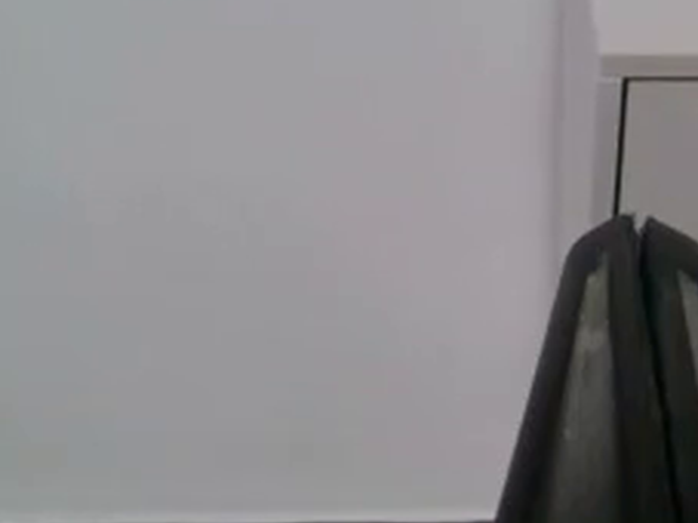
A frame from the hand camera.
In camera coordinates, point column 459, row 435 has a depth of 99.3 centimetres.
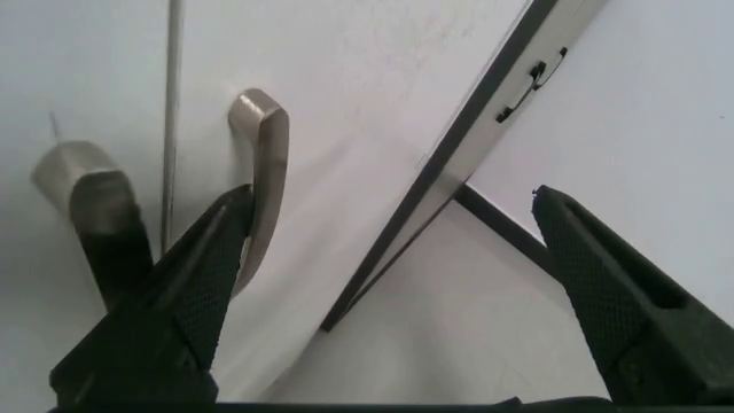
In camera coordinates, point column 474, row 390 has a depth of 96.4 centimetres.
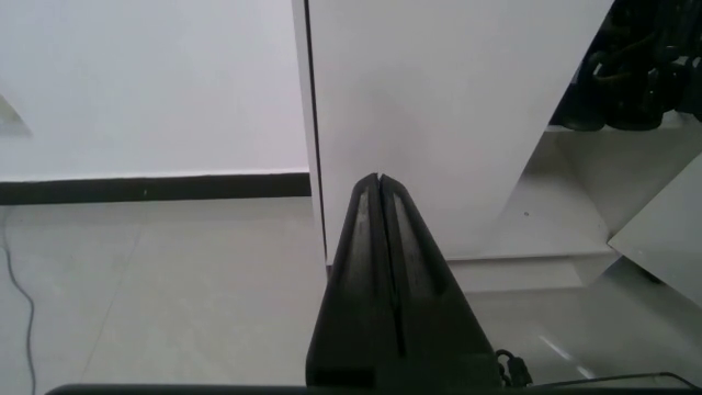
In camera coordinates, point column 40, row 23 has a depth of 54.9 centimetres.
